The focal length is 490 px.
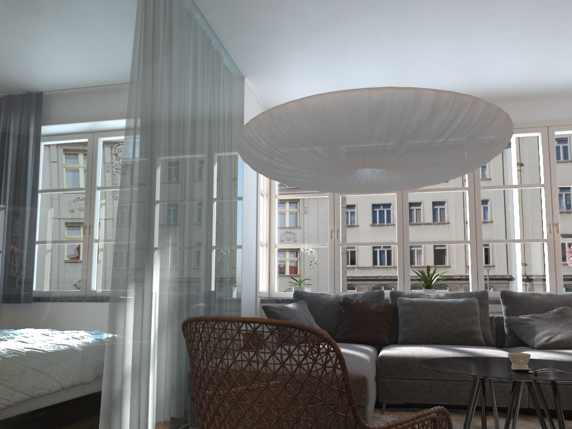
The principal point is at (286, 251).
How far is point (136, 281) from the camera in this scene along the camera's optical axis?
8.25 ft

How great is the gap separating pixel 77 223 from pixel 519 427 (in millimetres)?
2748

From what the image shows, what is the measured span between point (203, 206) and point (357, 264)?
5896cm

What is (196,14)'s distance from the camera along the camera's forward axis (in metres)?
3.38

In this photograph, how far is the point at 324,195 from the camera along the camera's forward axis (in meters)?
5.17

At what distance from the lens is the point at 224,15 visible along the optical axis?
351 centimetres

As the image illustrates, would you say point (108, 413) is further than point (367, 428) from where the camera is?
Yes

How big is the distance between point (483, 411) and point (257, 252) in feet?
9.45

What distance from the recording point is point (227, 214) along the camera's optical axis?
393 centimetres

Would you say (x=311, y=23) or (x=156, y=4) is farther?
(x=311, y=23)

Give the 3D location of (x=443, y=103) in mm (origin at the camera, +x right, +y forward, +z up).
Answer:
(658, 2059, 619)

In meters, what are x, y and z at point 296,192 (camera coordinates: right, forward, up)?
(1.35, 64.46, 7.73)

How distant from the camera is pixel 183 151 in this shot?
312 cm

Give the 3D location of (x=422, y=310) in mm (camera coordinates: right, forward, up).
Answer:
(1118, 4059, -487)

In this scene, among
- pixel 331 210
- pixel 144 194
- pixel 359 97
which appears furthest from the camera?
pixel 331 210

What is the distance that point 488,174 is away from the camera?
55033mm

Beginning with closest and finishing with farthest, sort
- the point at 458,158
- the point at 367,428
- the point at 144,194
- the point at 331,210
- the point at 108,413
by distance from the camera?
the point at 367,428 < the point at 108,413 < the point at 458,158 < the point at 144,194 < the point at 331,210

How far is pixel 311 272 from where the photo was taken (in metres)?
62.8

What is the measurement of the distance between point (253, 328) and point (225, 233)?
263cm

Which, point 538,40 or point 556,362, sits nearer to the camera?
point 556,362

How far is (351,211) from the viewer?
62465 millimetres

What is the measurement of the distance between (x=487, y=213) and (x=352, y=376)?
56954 mm

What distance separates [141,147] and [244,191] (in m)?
1.84
